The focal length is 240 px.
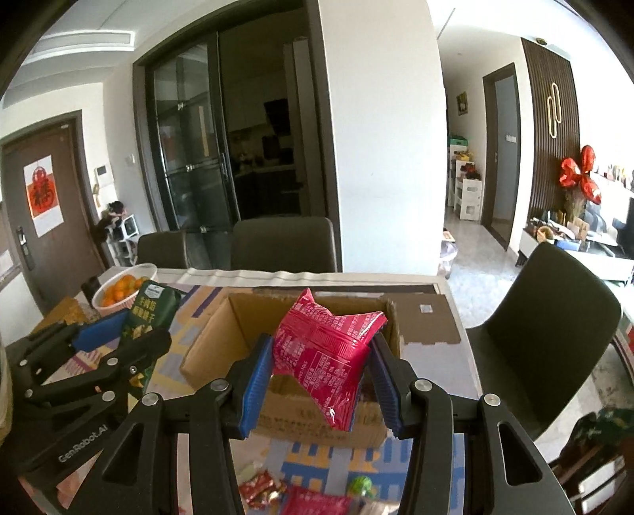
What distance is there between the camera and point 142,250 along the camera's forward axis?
2.832ft

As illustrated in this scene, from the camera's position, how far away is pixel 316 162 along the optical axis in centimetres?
137.2

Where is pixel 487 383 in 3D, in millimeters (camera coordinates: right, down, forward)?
(463, 306, 509)

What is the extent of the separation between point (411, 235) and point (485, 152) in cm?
238.7

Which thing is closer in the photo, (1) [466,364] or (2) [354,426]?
(2) [354,426]

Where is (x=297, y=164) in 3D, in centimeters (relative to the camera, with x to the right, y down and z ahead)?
(-15.1, -71.4, 148.8)

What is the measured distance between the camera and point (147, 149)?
4.596 ft

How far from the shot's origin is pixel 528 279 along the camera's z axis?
49.9cm

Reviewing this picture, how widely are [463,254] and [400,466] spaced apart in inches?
94.45

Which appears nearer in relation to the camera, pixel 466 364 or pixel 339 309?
pixel 339 309

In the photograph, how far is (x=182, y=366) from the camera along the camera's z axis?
0.730 feet

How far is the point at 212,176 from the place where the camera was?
59.39 inches

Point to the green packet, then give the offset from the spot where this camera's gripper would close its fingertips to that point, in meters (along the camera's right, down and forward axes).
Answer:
(151,309), offset (-0.116, -0.012, 0.006)

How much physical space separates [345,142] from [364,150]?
0.105 m

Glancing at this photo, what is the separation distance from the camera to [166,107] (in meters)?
1.250

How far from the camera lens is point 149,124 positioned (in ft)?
4.330

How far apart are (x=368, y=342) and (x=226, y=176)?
164.9cm

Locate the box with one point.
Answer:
[317,416]

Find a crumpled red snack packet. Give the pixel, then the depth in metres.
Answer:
(325, 353), 0.098 metres

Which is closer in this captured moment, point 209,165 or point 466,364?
point 466,364
